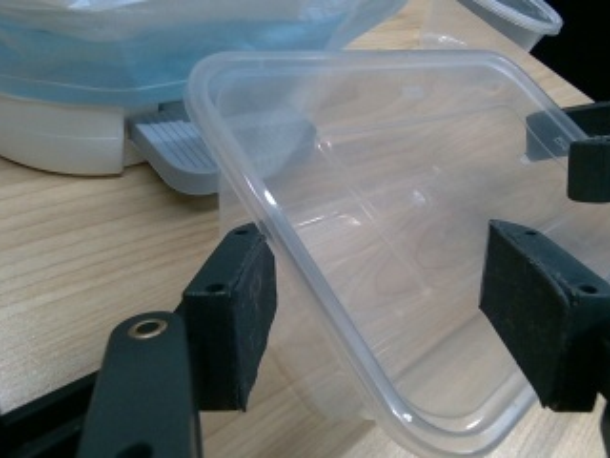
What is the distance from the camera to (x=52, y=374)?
120mm

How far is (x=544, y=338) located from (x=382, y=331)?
0.298ft

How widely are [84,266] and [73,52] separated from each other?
0.217 feet

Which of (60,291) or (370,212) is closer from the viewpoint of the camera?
(60,291)

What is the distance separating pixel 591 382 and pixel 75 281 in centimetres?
14.3

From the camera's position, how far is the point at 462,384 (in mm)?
149

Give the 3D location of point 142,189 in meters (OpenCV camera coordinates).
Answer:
(-0.064, -0.016, 0.171)

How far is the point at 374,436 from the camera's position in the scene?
0.133 metres

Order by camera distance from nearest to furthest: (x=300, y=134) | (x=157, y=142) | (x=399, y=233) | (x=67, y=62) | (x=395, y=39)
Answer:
(x=67, y=62), (x=157, y=142), (x=300, y=134), (x=399, y=233), (x=395, y=39)

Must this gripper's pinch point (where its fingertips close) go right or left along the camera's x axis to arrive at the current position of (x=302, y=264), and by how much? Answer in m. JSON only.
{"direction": "left", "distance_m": 0.020}

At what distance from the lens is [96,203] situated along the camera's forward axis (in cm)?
16.0

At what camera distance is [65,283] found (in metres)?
0.137

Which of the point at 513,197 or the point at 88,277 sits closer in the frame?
the point at 88,277

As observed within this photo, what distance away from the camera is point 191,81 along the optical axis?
0.113 meters

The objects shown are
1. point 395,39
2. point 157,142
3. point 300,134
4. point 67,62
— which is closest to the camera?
point 67,62

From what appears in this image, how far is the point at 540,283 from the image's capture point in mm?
74

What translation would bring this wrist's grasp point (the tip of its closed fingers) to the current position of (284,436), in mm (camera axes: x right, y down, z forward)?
(-25, 55, 14)

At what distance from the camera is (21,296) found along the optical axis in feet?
0.430

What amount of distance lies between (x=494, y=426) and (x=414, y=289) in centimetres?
9.7

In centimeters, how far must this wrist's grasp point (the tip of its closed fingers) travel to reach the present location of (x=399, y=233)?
8.7

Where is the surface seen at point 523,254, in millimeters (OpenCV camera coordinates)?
(44, 5, 80)

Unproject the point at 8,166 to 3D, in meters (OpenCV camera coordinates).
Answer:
(-0.107, -0.023, 0.159)

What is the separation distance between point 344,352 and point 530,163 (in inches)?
7.03

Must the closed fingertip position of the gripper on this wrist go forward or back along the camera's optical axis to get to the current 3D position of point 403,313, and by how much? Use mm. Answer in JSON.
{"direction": "forward", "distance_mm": 55}

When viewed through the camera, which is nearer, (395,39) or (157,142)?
(157,142)

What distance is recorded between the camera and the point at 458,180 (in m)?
0.218

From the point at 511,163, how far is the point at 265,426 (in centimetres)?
17.8
